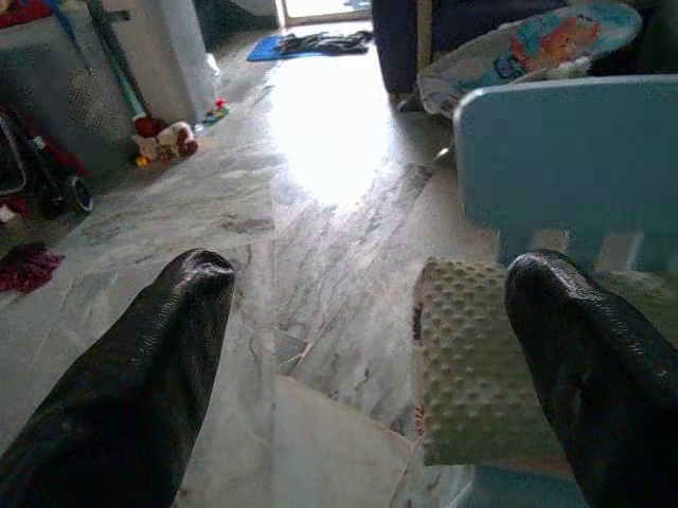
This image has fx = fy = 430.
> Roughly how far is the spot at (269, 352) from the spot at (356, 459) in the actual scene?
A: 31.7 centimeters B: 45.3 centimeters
A
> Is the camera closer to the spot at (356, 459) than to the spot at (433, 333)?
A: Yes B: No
B
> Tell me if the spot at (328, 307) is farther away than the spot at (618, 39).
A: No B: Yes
A
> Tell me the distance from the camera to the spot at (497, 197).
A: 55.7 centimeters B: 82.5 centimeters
A
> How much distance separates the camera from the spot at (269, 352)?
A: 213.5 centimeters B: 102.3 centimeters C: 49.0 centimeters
B
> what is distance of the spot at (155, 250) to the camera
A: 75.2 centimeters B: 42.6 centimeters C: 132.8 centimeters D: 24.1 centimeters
C
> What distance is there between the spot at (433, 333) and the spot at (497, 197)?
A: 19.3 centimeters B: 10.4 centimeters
A
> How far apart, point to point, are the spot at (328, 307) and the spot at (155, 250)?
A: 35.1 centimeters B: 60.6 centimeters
B
